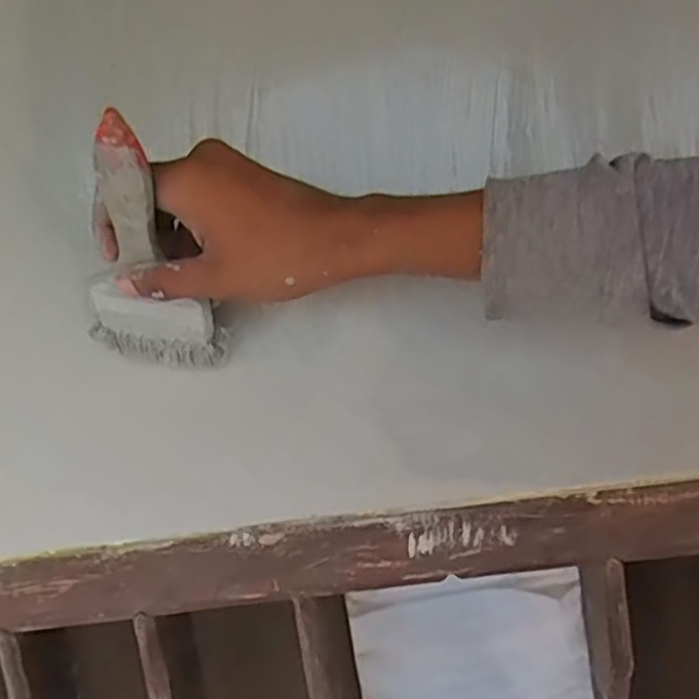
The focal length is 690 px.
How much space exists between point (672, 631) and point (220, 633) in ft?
1.50

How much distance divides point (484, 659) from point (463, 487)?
243 mm

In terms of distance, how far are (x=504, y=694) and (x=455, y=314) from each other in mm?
381

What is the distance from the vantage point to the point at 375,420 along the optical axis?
472mm

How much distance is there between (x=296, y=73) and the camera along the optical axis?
0.45 m

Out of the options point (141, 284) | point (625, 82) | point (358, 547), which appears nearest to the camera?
point (141, 284)

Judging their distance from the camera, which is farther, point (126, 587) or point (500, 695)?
point (500, 695)

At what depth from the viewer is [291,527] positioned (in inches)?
18.76

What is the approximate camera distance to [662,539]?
46.4cm

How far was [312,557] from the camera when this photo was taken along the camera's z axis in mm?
476

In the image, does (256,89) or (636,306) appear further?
(256,89)

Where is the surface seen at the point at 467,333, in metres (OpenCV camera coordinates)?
(0.078, -0.010, 0.456)

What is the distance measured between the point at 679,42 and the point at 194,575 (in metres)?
0.47

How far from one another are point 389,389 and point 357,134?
168 mm

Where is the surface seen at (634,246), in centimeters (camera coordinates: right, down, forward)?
(13.0, -4.7, 31.6)

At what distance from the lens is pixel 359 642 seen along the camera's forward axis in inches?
24.36

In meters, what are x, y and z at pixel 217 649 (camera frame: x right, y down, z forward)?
(-0.120, 0.274, 0.635)

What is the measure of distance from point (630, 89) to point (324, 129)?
0.19 meters

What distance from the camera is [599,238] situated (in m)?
0.32

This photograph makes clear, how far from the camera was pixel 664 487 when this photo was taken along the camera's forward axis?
461 millimetres

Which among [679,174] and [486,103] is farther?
[486,103]

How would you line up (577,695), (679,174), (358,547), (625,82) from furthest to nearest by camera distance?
(577,695) > (358,547) > (625,82) > (679,174)

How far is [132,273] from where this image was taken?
0.37m
